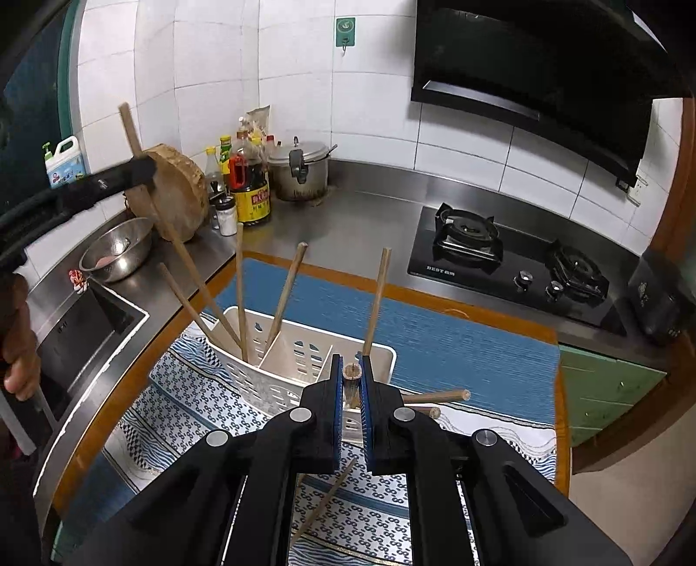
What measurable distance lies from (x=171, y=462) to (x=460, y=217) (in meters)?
0.920

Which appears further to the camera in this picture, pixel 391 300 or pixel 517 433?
pixel 391 300

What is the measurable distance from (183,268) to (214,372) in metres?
0.372

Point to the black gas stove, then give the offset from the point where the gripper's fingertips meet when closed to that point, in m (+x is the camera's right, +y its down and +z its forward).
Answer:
[513, 257], offset (0.514, -0.156, 0.576)

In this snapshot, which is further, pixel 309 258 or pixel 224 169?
pixel 224 169

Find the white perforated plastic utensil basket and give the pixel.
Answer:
(278, 356)

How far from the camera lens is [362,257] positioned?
663 millimetres

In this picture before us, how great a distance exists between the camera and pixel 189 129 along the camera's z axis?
0.615 meters

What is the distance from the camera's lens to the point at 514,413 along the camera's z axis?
33.1cm

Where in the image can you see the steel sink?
(82, 330)

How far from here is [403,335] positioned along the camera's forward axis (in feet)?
1.454

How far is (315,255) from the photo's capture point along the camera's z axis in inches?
26.07

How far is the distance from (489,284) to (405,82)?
0.716 m

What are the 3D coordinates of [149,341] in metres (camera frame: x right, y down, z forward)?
(-0.406, 0.093, 0.436)

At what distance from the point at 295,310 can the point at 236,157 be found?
49.3cm

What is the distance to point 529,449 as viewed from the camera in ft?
0.928

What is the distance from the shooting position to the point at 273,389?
0.848 feet

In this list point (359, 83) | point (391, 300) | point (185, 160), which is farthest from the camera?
point (359, 83)

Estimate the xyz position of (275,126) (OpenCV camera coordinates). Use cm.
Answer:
(-29.7, -70.8, 92.6)

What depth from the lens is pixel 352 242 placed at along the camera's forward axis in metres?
0.711
